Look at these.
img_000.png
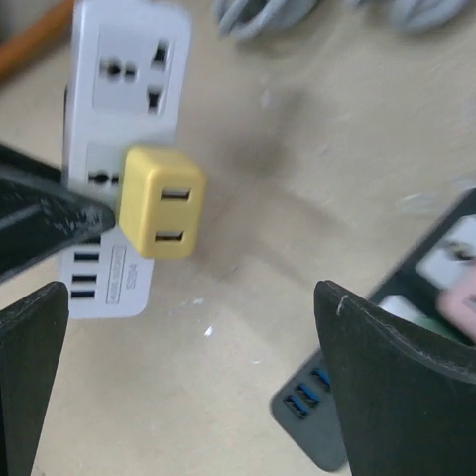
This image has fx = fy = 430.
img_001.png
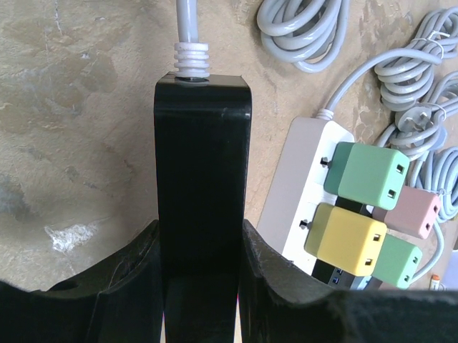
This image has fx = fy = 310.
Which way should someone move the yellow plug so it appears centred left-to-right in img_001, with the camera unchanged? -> Left.
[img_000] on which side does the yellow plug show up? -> Left.
